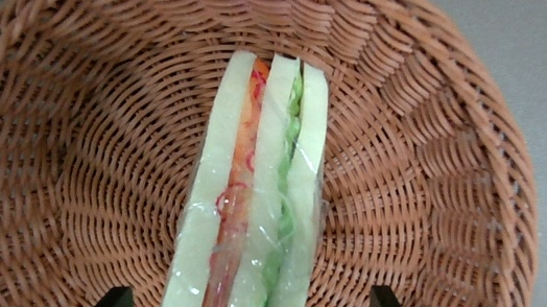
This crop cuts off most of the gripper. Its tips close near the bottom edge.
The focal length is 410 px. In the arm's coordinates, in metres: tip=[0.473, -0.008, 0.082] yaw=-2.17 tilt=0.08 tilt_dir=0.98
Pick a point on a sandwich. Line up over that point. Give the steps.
Sandwich: pixel (251, 253)
Spot straight below the gripper: (273, 292)
Gap right in the image ≈ -0.004 m
Gap up in the image ≈ 0.025 m
Image right, in the arm's axes = (cos(yaw), sin(yaw)) = (cos(-2.17), sin(-2.17)) = (-0.564, -0.826)
Image up, in the arm's axes = (-sin(yaw), cos(yaw)) = (0.826, -0.564)
Move = gap right × image right + gap up × image up = -0.004 × (-0.564, -0.826) + 0.025 × (0.826, -0.564) = (0.023, -0.011) m
New position = tip + move = (0.473, -0.008) + (0.023, -0.011) = (0.496, -0.019) m
Length of the move = √(0.023² + (-0.011)²) = 0.025 m
Lined up already (within 0.02 m)? 0.025 ≥ 0.02, so no
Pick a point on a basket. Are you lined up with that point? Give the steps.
Basket: pixel (405, 116)
Spot straight below the gripper: (273, 292)
Gap right in the image ≈ 0.061 m
Gap up in the image ≈ 0.067 m
Image right, in the arm's axes = (cos(yaw), sin(yaw)) = (cos(-2.17), sin(-2.17)) = (-0.564, -0.826)
Image up, in the arm's axes = (-sin(yaw), cos(yaw)) = (0.826, -0.564)
Move = gap right × image right + gap up × image up = 0.061 × (-0.564, -0.826) + 0.067 × (0.826, -0.564) = (0.021, -0.088) m
New position = tip + move = (0.473, -0.008) + (0.021, -0.088) = (0.494, -0.096) m
Length of the move = √(0.021² + (-0.088)²) = 0.090 m
Lined up (within 0.02 m)? 0.090 ≥ 0.02, so no
